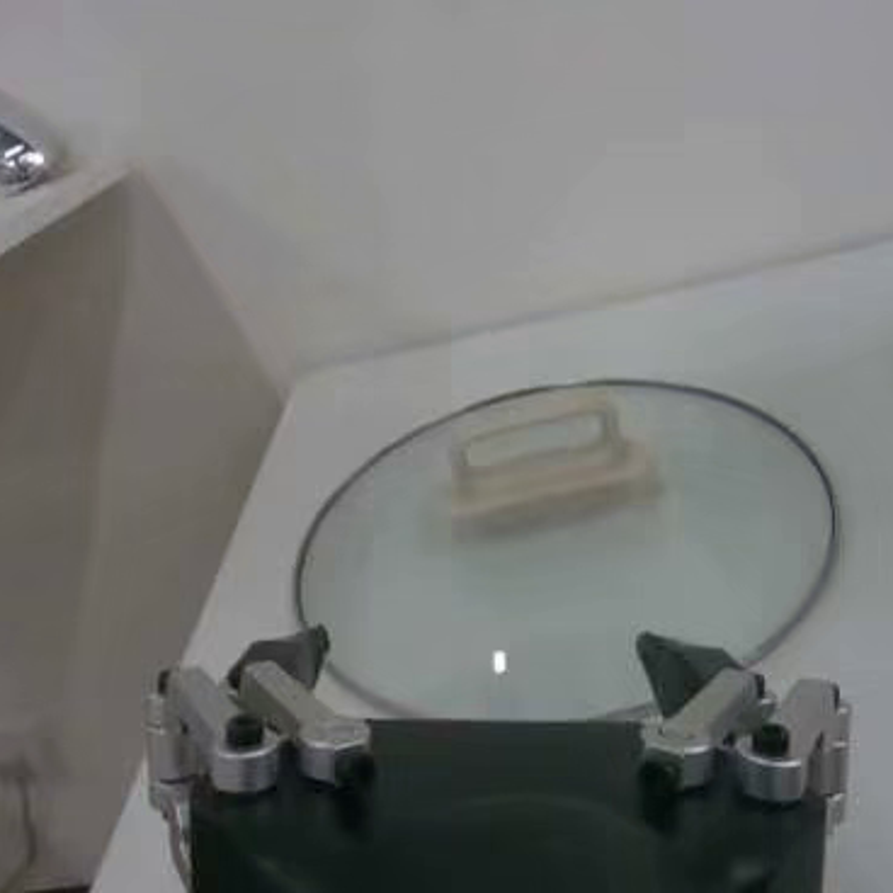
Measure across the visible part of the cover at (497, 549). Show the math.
Real size: about 28.2 cm
Endpoints: (302, 549), (835, 549)
Size in pixels = 835 - 302 = 533 px
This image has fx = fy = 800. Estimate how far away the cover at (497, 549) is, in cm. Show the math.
Depth = focal length * real size / size in pixels = 800 * 28.2 / 533 = 42.3 cm
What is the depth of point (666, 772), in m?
0.145
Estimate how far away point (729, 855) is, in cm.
12.7
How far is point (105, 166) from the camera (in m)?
0.577
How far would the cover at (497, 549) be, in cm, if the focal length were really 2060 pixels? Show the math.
Depth = focal length * real size / size in pixels = 2060 * 28.2 / 533 = 109.0 cm
